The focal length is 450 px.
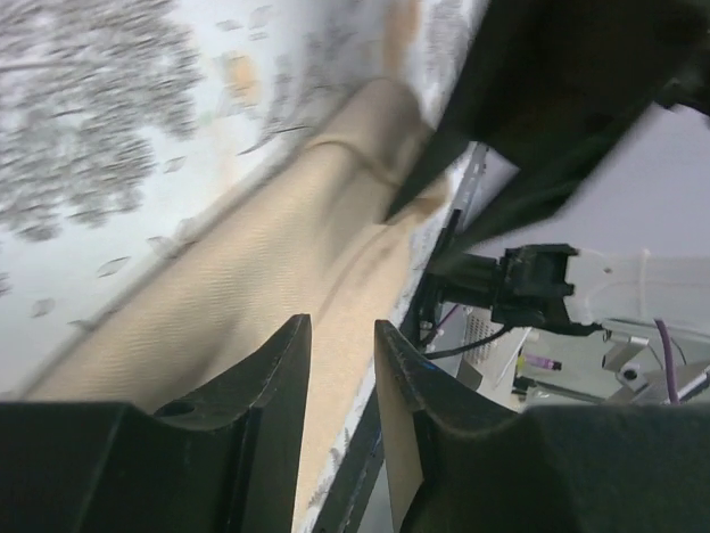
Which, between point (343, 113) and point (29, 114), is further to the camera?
point (343, 113)

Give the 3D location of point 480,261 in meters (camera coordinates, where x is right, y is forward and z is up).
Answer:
(0.146, 0.521, 0.006)

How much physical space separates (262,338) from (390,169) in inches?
4.24

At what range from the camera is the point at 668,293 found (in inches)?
16.09

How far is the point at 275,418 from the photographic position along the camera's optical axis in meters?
0.08

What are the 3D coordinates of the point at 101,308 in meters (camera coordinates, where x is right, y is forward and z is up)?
(-0.063, 0.109, -0.010)

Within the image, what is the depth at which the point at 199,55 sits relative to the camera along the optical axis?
0.411 ft

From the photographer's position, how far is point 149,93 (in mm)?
112

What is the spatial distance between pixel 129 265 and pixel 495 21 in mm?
154

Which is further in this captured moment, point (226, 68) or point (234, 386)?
point (226, 68)

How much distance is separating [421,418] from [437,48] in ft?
1.18

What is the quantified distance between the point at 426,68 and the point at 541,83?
172mm

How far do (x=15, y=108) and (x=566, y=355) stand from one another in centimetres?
328.3

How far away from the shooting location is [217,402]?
0.08m

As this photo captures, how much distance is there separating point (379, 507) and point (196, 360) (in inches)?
16.12

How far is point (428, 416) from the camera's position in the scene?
0.07 metres

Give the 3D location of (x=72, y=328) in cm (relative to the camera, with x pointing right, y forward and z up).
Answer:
(-6.7, 10.2, -1.5)

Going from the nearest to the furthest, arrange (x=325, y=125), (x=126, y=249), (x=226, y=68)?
1. (x=126, y=249)
2. (x=226, y=68)
3. (x=325, y=125)

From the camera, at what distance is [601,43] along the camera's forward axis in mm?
158

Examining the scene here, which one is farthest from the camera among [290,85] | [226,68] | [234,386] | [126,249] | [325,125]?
[325,125]

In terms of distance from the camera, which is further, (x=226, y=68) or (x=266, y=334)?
(x=266, y=334)

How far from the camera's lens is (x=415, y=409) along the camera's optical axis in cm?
7.3

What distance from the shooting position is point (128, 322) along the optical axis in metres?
0.11
